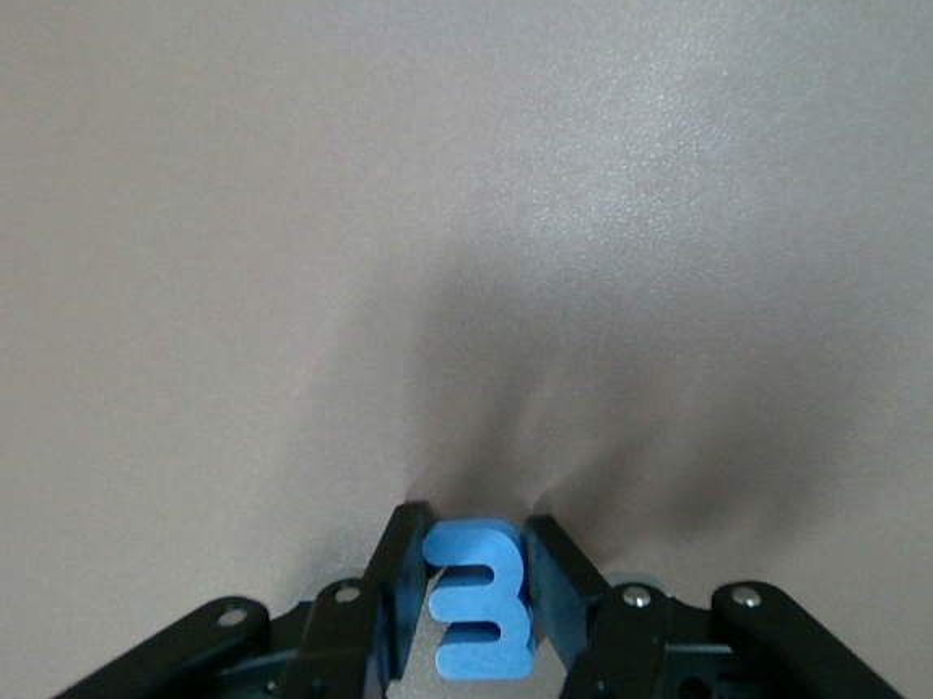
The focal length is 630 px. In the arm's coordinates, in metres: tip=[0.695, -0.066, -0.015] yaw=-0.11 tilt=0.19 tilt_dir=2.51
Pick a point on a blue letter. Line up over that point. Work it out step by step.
Blue letter: at (477, 623)
Where the gripper would land: (482, 540)
Offset right in the image ≈ 0.002 m
Offset up in the image ≈ -0.016 m
Image right, in the arm's axes = (cos(yaw), sin(yaw)) = (cos(-0.11), sin(-0.11)) = (0.994, -0.110)
Image up, in the arm's axes = (-sin(yaw), cos(yaw)) = (0.110, 0.994)
Move = offset right × image right + offset up × image up = 0.002 × (0.994, -0.110) + (-0.016) × (0.110, 0.994) = (0.000, -0.016) m
New position = tip + move = (0.695, -0.066) + (0.000, -0.016) = (0.695, -0.082) m
Length of the move = √(0.000² + (-0.016)²) = 0.016 m
Lined up before the move (within 0.02 m)? 0.016 < 0.02, so yes
